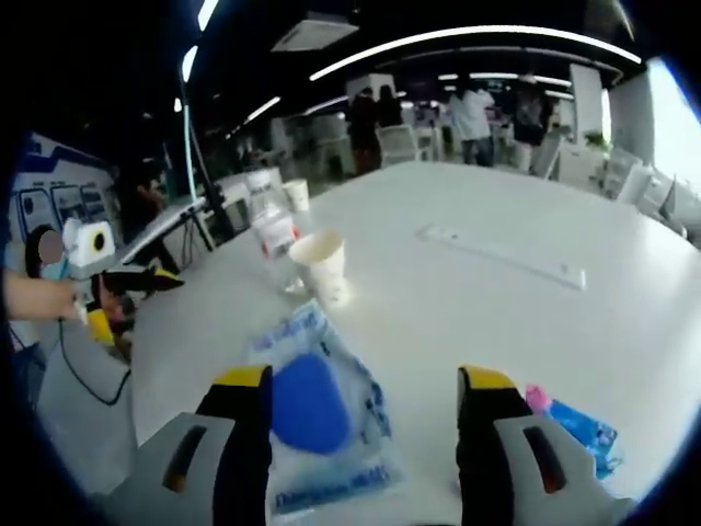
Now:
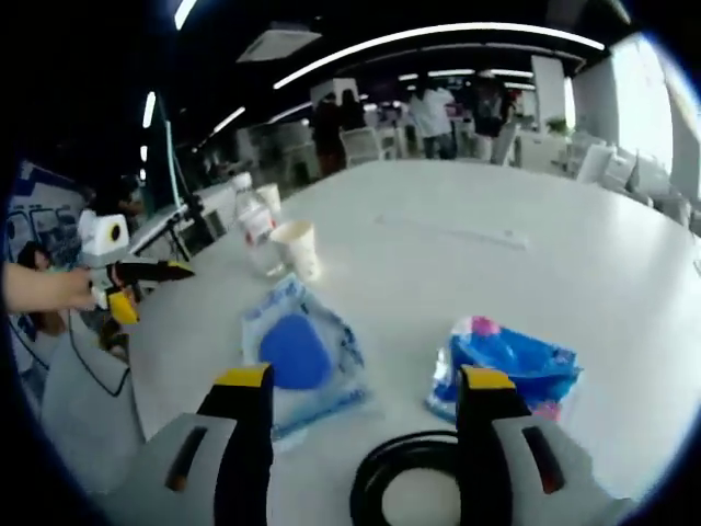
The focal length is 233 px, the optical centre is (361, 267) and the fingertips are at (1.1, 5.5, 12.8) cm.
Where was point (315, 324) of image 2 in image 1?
[337, 371]
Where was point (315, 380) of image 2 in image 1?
[331, 444]
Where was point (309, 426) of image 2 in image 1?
[317, 507]
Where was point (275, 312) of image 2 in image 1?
[290, 346]
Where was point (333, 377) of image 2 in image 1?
[353, 444]
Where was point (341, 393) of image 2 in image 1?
[360, 467]
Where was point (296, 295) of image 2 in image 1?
[316, 328]
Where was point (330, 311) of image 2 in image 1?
[355, 359]
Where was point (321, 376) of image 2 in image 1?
[338, 439]
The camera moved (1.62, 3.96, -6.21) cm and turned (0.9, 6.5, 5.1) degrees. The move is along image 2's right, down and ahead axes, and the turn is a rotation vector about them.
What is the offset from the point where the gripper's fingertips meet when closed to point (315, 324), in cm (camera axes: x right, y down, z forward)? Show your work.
Same point in image 1: (337, 371)
Lens distortion: too large to triangulate
Depth ≈ 26.2 cm
Right of the camera ≈ -5.3 cm
Down from the camera ≈ 6.8 cm
From the fingertips = (right, down, depth) − fingertips = (-5.3, 6.8, 26.2) − (1.1, 5.5, 12.8) = (-6.4, 1.3, 13.4) cm
Is that point where the fingertips would close? no
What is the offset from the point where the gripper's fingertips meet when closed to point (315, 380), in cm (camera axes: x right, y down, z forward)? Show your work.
Same point in image 1: (331, 444)
Lens distortion: too large to triangulate
Depth ≈ 19.9 cm
Right of the camera ≈ -4.3 cm
Down from the camera ≈ 10.8 cm
From the fingertips = (right, down, depth) − fingertips = (-4.3, 10.8, 19.9) − (1.1, 5.5, 12.8) = (-5.4, 5.3, 7.1) cm
Is that point where the fingertips would close? no
